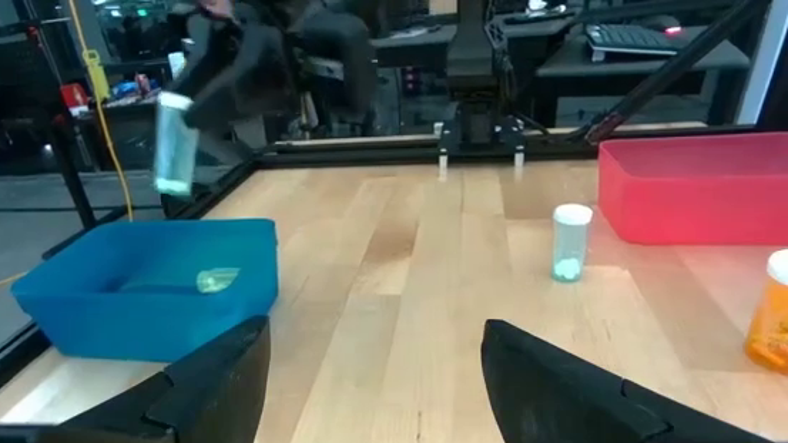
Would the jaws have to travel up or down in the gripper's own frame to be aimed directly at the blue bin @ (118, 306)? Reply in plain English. To aim directly at the blue bin @ (118, 306), the end effector must shift, in its own frame, down.
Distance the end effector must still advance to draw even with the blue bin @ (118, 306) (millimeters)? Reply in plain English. Along where the gripper points, the separation between its tips and the blue bin @ (118, 306) is 199 mm.
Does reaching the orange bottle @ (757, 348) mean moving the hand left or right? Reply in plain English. Measured against the claw, the orange bottle @ (757, 348) lies right.
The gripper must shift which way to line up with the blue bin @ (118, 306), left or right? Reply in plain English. Relative to my fingers, the blue bin @ (118, 306) is on my left.
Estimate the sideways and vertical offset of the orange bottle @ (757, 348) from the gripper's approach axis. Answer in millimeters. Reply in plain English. The in-plane displacement from the gripper axis to the orange bottle @ (757, 348) amounts to 257 mm right and 96 mm down.
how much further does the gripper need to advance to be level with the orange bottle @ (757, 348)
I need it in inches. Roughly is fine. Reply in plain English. The approach-axis offset between the TCP and the orange bottle @ (757, 348) is 6 in.
